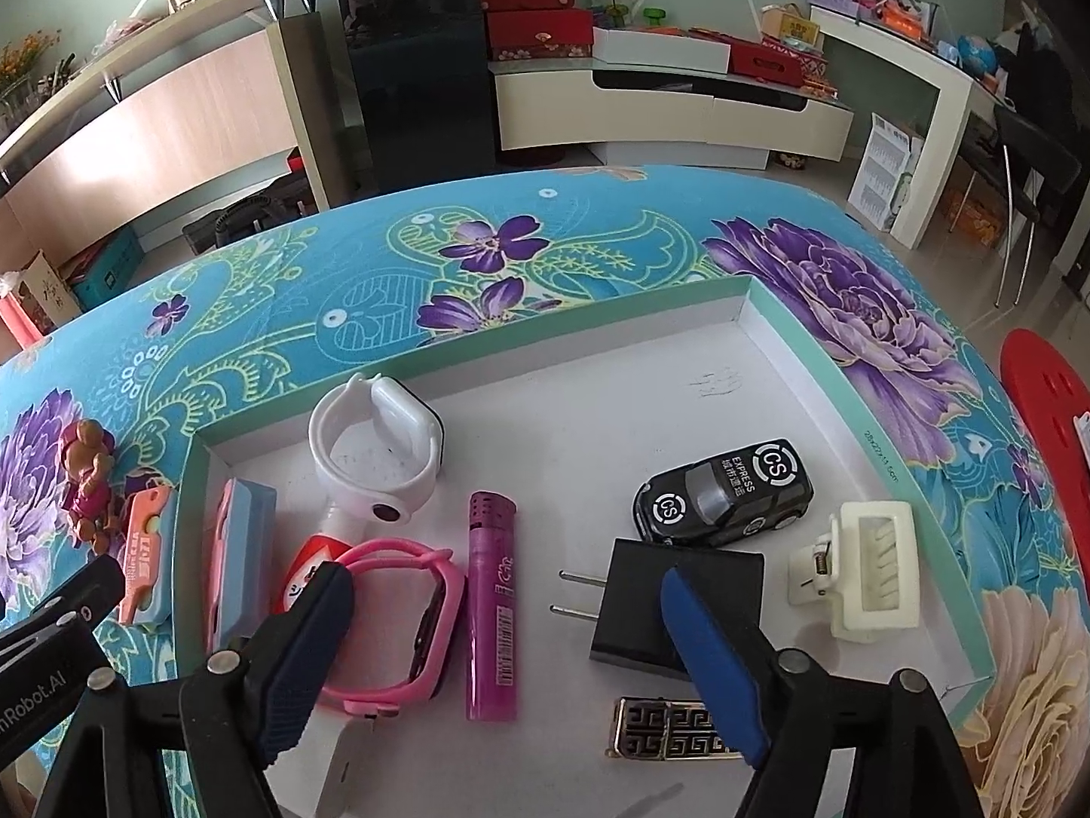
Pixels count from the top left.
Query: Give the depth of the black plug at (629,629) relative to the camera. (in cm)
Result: 12.5 centimetres
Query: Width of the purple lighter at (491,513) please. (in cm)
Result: 1.6 centimetres
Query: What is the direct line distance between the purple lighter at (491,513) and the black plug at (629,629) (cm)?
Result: 6.2 centimetres
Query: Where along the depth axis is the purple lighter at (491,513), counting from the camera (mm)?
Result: 160 millimetres
